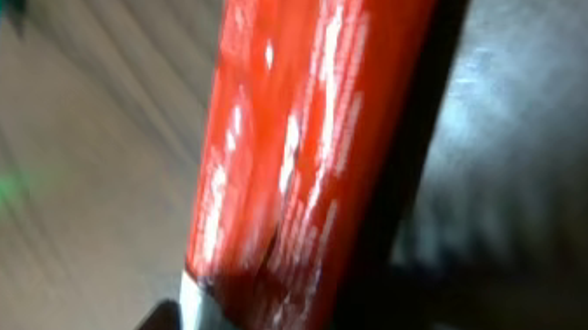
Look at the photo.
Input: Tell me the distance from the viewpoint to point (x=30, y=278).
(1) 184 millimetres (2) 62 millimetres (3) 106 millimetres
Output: (1)
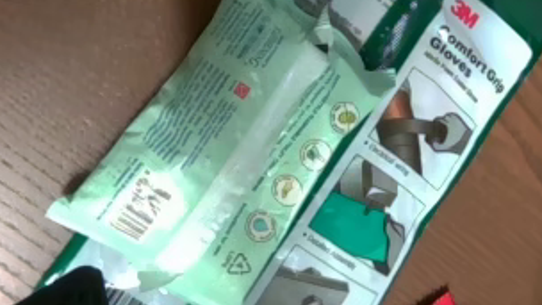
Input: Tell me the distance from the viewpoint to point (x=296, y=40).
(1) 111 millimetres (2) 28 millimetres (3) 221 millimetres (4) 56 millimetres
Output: (3)
